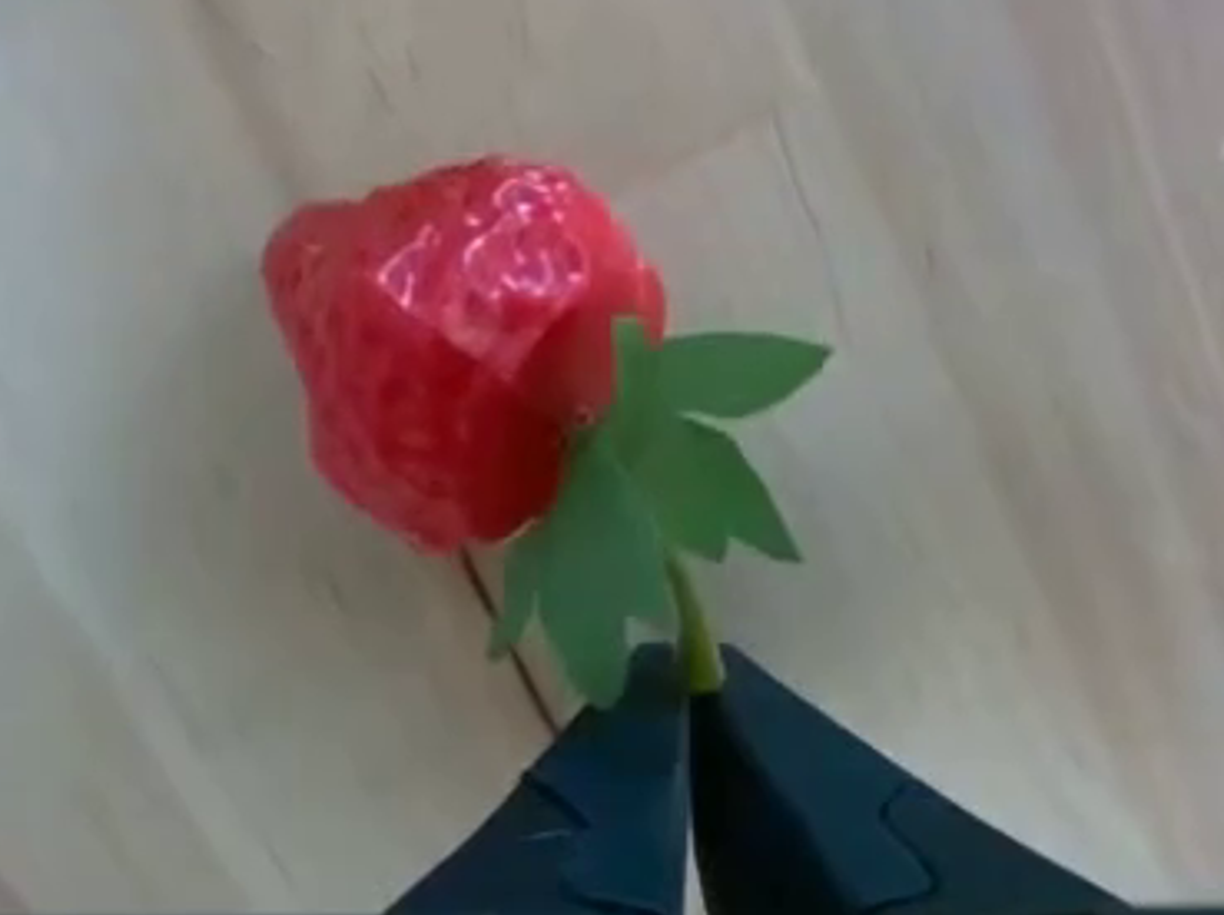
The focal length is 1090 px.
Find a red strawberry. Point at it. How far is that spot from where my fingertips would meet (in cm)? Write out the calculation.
Where the fingertips would meet: pixel (707, 704), depth ≈ 10.9 cm
Red strawberry: pixel (452, 286), depth ≈ 8.5 cm
Forward = object depth - fingertip depth = 8.5 - 10.9 = -2.4 cm
Right of the fingertips ≈ -2.2 cm
Down from the fingertips ≈ -3.7 cm
Distance = √(forward² + right² + down²) = √((-2.4)² + (-2.2)² + (-3.7)²) = 4.9 cm
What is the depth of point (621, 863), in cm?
6.4
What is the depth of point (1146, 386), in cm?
10.5
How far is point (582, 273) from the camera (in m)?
0.09
